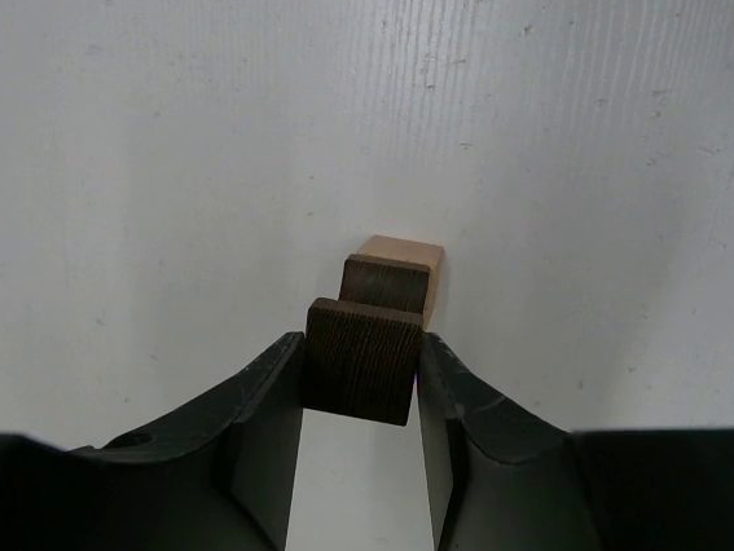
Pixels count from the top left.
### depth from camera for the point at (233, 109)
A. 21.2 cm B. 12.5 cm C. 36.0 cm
A

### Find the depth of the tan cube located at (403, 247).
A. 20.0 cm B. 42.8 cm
A

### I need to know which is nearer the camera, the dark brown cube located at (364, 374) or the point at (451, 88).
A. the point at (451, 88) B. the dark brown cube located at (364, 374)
B

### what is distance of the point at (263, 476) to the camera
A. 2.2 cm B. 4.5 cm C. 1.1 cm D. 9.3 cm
D

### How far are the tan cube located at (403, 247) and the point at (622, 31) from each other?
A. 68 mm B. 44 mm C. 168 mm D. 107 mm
D

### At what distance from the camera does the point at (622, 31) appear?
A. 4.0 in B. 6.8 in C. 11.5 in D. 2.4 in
B

